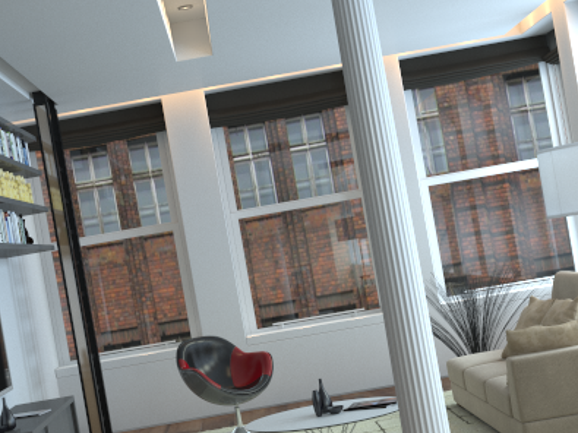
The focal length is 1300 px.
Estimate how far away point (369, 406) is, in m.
7.851
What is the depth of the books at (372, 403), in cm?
787.6
